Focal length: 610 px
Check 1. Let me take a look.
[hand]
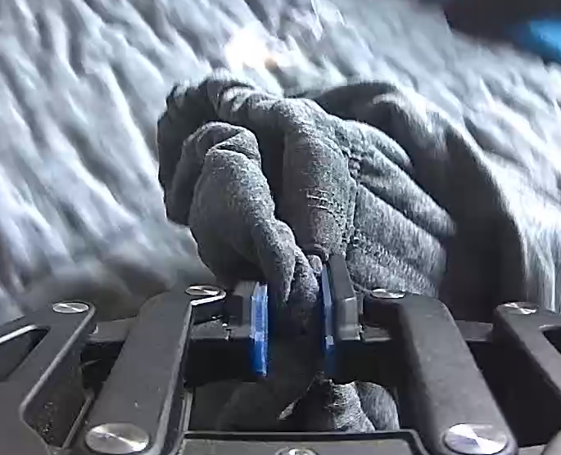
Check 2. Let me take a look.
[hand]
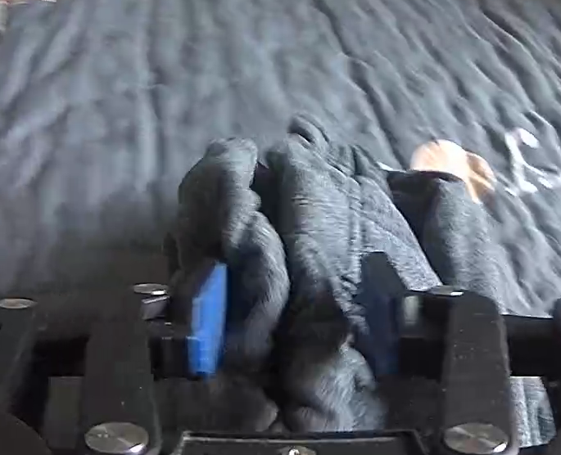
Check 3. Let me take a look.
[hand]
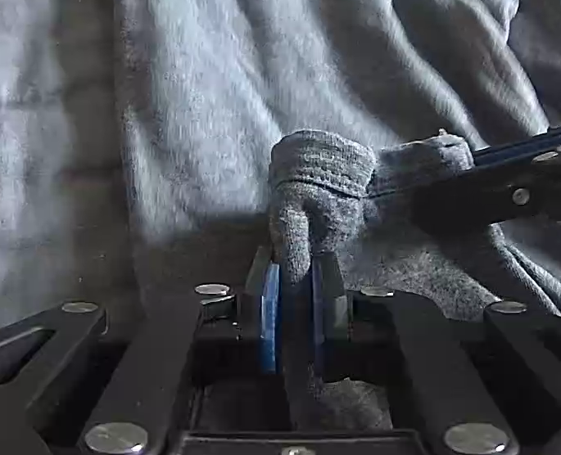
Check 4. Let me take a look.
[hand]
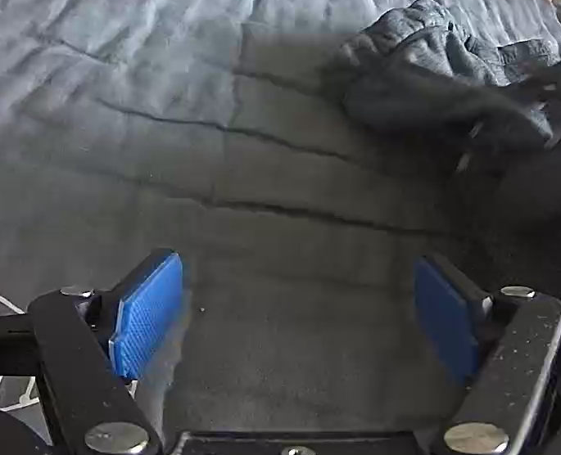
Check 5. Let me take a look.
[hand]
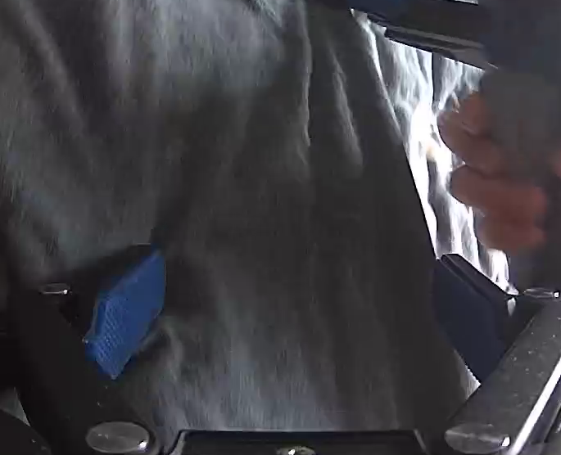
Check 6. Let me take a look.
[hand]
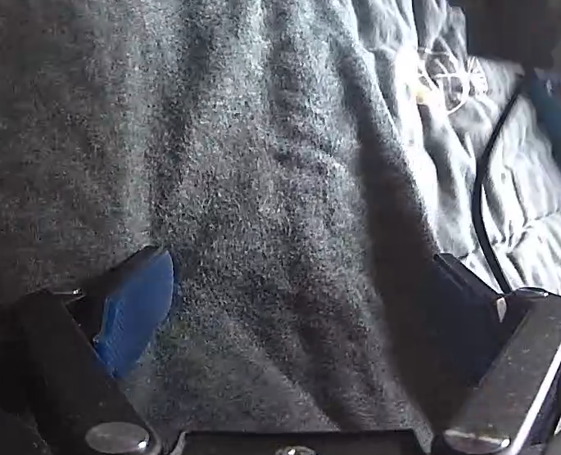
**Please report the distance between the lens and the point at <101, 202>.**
15.0 cm

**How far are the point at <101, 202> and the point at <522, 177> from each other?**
32.5 cm

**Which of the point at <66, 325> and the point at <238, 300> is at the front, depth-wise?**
The point at <66, 325>

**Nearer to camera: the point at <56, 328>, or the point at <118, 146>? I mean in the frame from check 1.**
The point at <56, 328>

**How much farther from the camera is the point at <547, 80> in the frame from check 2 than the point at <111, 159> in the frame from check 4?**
18.6 cm

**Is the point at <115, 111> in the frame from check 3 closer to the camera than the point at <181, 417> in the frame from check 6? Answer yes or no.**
No

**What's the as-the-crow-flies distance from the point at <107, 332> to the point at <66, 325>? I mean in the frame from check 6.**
1.2 cm

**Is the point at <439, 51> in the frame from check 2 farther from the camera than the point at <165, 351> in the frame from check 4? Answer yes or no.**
Yes

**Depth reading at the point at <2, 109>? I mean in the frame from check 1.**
38.7 cm

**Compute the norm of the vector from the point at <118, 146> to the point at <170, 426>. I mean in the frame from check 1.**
34.1 cm

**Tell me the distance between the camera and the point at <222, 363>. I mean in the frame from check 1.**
10.3 cm

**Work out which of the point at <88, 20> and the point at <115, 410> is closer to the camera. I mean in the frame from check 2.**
The point at <115, 410>

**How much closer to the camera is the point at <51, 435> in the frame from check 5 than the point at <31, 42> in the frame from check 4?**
26.5 cm

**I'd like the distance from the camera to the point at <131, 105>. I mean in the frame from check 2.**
44.4 cm

